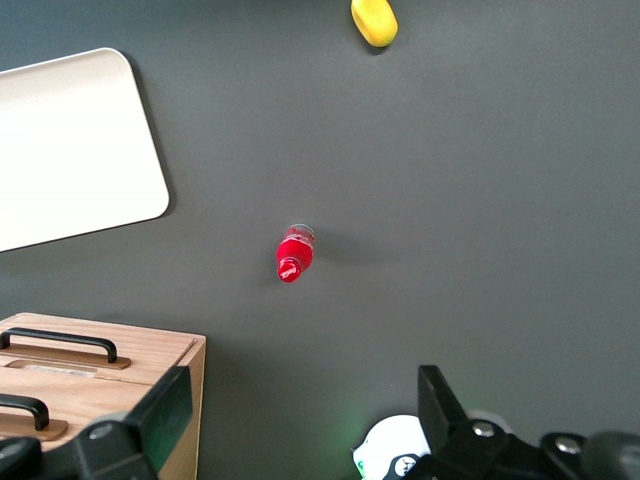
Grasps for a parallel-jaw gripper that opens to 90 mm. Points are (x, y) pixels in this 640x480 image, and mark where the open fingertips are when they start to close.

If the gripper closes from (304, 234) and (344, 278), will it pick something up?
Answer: No

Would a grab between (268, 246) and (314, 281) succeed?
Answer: Yes

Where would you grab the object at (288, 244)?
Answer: [[275, 238], [314, 283]]

